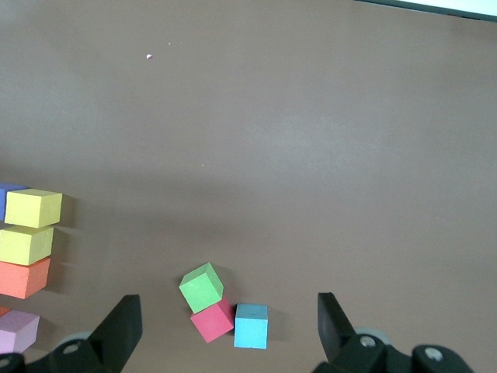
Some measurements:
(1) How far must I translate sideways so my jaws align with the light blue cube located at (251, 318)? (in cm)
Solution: Right 1.6 centimeters
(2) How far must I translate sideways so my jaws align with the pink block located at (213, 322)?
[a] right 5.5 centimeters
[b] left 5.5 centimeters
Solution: [b] left 5.5 centimeters
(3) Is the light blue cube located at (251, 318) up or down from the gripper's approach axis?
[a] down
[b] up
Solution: [a] down
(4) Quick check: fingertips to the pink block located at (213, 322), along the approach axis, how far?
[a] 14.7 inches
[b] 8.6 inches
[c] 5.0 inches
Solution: [a] 14.7 inches
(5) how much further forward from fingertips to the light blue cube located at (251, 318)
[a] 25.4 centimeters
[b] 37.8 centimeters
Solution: [b] 37.8 centimeters
